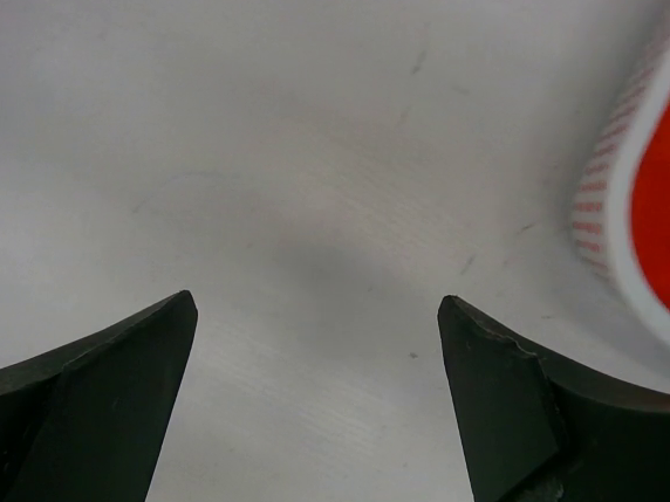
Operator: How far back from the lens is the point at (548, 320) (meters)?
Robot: 0.29 m.
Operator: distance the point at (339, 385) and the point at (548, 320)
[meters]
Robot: 0.14 m.
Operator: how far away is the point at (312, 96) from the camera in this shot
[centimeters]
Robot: 29 cm.
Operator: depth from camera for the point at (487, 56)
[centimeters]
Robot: 29 cm.
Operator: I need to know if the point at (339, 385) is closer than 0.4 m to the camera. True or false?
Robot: True.
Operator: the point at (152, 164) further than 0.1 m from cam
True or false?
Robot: True.
